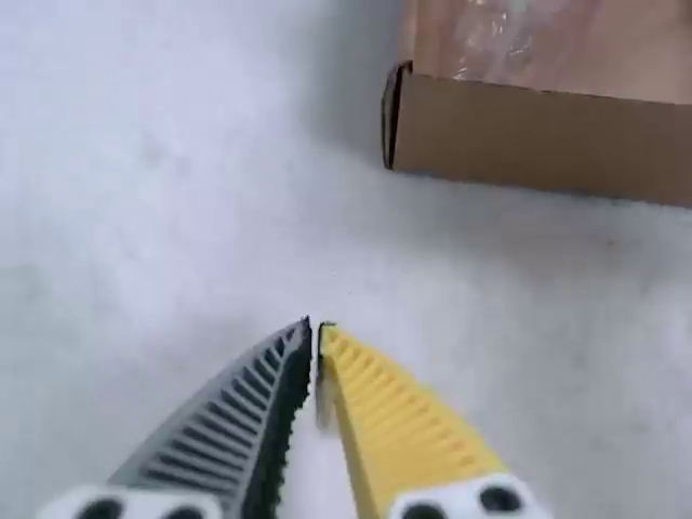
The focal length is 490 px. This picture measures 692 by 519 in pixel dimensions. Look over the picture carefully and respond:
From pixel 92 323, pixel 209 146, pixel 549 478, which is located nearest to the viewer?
pixel 549 478

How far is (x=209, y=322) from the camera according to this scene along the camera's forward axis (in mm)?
165

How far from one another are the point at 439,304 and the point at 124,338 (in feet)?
0.348

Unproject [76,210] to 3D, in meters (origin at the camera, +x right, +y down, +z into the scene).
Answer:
(-0.103, -0.019, 0.186)

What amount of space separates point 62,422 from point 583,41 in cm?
25.2

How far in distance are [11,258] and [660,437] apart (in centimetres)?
22.4

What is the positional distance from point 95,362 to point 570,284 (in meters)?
0.160

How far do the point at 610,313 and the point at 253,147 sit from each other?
14.4cm

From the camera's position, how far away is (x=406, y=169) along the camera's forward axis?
181mm

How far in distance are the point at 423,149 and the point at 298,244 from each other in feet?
0.181

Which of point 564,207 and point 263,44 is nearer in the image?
point 564,207

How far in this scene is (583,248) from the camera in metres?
0.173

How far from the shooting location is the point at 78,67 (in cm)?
21.7

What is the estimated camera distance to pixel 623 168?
0.535 ft

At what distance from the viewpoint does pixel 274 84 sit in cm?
21.0

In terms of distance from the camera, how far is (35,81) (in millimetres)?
215

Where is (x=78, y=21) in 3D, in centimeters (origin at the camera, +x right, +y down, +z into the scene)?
(-12.7, -11.3, 23.0)

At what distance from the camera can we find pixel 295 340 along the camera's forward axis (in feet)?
0.397

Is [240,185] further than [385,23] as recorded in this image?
No

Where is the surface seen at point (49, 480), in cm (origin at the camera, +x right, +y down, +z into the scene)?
(-8.9, 6.5, 14.5)

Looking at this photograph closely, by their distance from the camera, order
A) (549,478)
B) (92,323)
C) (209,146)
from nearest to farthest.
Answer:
1. (549,478)
2. (92,323)
3. (209,146)

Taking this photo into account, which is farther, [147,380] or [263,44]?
[263,44]

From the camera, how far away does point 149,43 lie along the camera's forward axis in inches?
8.76
